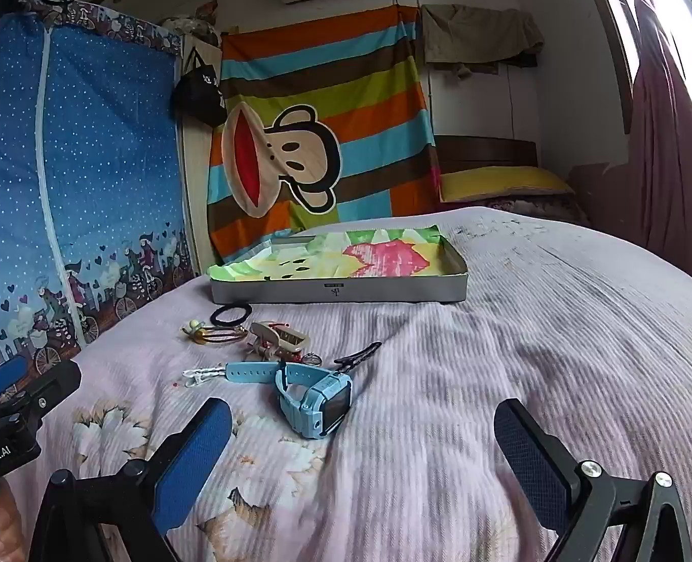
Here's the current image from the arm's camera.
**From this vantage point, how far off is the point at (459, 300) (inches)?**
14.2

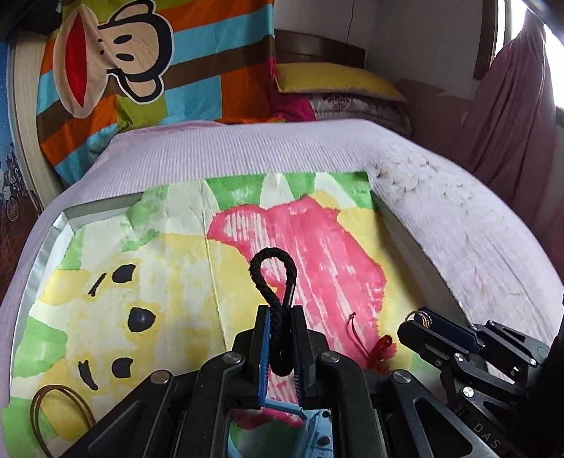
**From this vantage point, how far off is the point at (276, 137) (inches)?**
12.9

